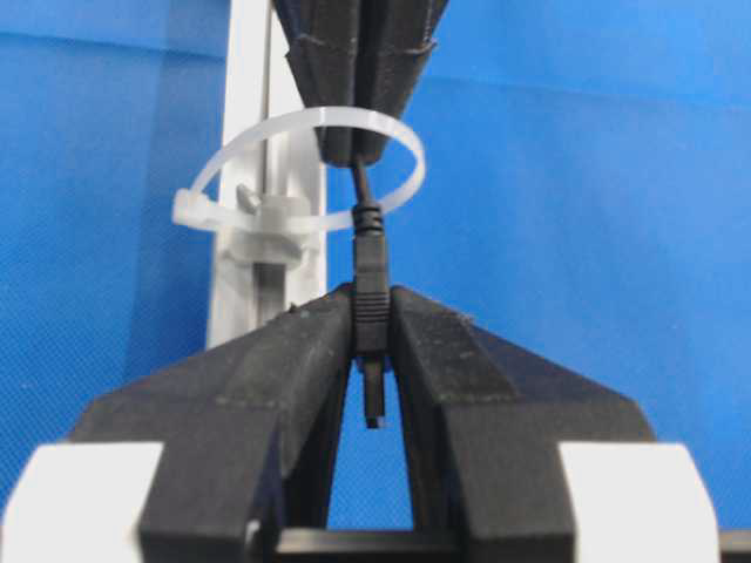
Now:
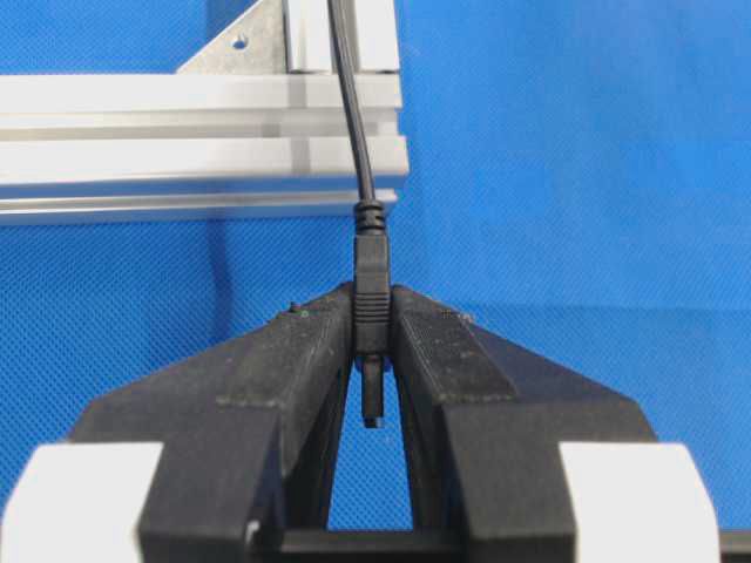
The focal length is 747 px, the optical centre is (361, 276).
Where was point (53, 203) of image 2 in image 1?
out of view
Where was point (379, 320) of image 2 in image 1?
moved
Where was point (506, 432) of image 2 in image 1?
on the gripper
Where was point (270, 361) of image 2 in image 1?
on the gripper
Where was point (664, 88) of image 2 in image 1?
out of view
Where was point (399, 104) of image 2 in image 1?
out of view
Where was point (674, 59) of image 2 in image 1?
out of view
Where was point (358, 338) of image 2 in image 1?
moved
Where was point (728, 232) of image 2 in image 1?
out of view
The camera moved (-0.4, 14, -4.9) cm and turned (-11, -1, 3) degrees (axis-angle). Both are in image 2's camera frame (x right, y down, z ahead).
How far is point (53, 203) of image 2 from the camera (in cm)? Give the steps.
Match in image 1: out of view, so can't triangulate
Depth by eye ≈ 18.8 cm
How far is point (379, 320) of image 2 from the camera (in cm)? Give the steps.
Match in image 1: it moved, so can't triangulate
Depth by eye ≈ 14.7 cm
